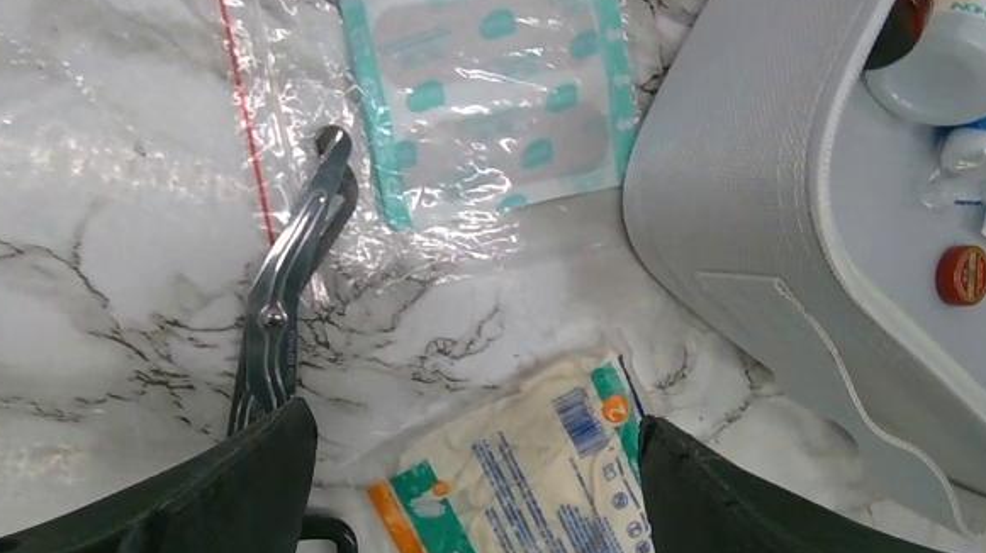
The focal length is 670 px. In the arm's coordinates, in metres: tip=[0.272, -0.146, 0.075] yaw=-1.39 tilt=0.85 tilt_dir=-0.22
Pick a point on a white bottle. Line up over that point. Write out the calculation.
White bottle: pixel (961, 68)
Where the gripper would land: (396, 391)
Gap right in the image ≈ 0.183 m
Gap up in the image ≈ 0.105 m
Image right, in the arm's axes = (cos(yaw), sin(yaw)) = (cos(-1.39), sin(-1.39)) = (0.180, -0.984)
Image up, in the arm's axes = (-sin(yaw), cos(yaw)) = (0.984, 0.180)
Move = gap right × image right + gap up × image up = 0.183 × (0.180, -0.984) + 0.105 × (0.984, 0.180) = (0.136, -0.161) m
New position = tip + move = (0.272, -0.146) + (0.136, -0.161) = (0.408, -0.307) m
Distance to move = √(0.136² + (-0.161)²) = 0.211 m
Lined up before moving (within 0.02 m)? 0.211 ≥ 0.02, so no
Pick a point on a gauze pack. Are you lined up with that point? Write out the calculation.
Gauze pack: pixel (498, 90)
Where the gripper would land: (396, 391)
Gap right in the image ≈ 0.032 m
Gap up in the image ≈ 0.091 m
Image right, in the arm's axes = (cos(yaw), sin(yaw)) = (cos(-1.39), sin(-1.39)) = (0.180, -0.984)
Image up, in the arm's axes = (-sin(yaw), cos(yaw)) = (0.984, 0.180)
Move = gap right × image right + gap up × image up = 0.032 × (0.180, -0.984) + 0.091 × (0.984, 0.180) = (0.095, -0.015) m
New position = tip + move = (0.272, -0.146) + (0.095, -0.015) = (0.367, -0.161) m
Distance to move = √(0.095² + (-0.015)²) = 0.096 m
Lined up (within 0.02 m)? 0.096 ≥ 0.02, so no
